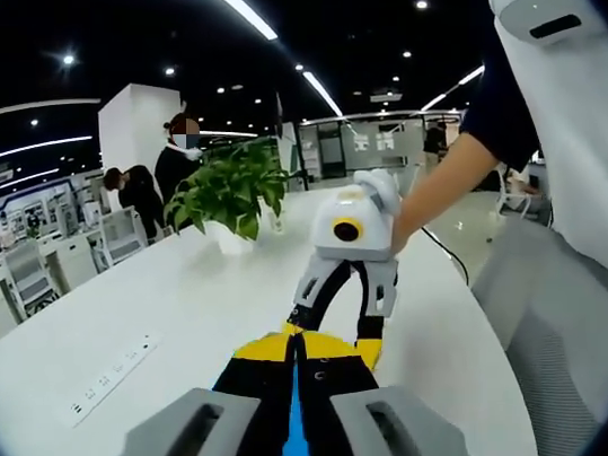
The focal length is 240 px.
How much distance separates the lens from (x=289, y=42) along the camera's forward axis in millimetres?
2704

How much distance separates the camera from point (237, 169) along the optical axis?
67.1 centimetres

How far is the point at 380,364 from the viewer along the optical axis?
0.275m

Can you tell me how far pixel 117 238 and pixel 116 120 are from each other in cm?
181.1

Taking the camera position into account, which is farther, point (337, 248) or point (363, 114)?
point (363, 114)

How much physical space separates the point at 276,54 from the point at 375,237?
12.855 feet

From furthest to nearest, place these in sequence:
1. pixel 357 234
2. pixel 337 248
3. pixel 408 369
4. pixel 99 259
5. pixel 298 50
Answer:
pixel 298 50, pixel 99 259, pixel 408 369, pixel 337 248, pixel 357 234

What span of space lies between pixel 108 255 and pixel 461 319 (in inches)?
104.66

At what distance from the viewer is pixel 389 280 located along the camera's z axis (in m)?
0.210

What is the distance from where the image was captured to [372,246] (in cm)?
21.4

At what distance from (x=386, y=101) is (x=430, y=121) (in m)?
1.210

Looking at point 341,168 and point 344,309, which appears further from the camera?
point 341,168

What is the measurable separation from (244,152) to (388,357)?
0.671m

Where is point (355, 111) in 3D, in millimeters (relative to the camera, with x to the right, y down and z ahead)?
(1298, -2854, 5260)

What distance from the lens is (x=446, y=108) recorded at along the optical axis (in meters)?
4.850

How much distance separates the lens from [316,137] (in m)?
5.476

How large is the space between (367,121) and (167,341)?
5829 millimetres

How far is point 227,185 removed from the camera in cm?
63.1

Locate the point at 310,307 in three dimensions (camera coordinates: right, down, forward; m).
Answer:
(0.007, 0.076, 0.220)

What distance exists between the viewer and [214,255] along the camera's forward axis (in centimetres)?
76.5

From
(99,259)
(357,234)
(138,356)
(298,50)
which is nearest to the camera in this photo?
(357,234)

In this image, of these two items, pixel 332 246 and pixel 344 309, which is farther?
pixel 344 309

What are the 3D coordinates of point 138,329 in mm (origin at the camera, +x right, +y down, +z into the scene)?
(-348, 217, 382)
